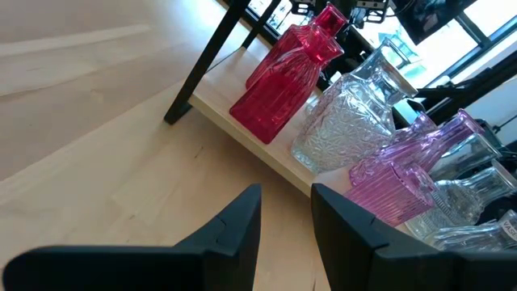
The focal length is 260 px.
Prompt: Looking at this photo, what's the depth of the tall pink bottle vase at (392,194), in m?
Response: Around 0.264 m.

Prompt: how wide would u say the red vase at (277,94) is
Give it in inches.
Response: About 1.8 in.

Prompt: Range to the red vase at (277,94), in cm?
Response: Roughly 24.3 cm.

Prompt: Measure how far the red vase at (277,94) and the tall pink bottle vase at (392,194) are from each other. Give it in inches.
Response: They're about 6.1 in apart.

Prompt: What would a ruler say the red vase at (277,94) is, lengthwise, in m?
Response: It comes to about 0.111 m.

